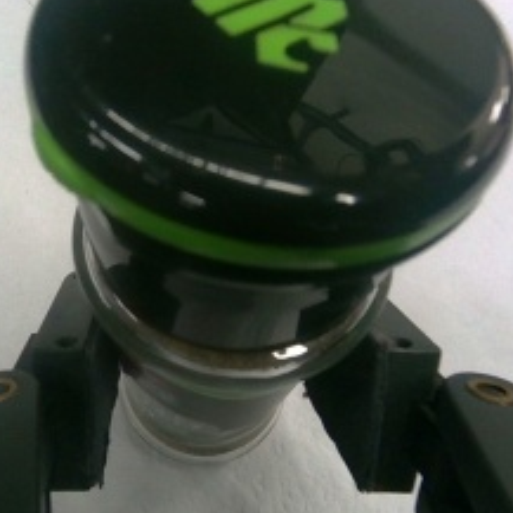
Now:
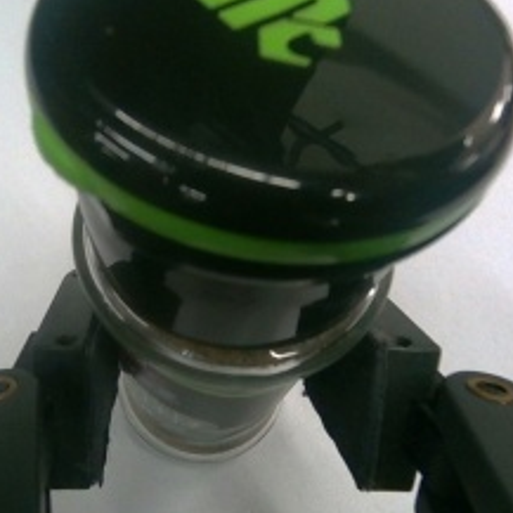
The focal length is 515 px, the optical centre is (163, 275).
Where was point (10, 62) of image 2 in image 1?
out of view
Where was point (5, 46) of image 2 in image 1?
out of view
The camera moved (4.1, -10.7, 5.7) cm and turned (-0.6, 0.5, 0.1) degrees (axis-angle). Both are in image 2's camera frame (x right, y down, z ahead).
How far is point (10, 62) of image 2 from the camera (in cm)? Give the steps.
In image 1: out of view, so can't triangulate
Depth by eye ≈ 19.2 cm
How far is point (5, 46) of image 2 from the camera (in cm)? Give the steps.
In image 1: out of view, so can't triangulate
Depth by eye ≈ 19.6 cm
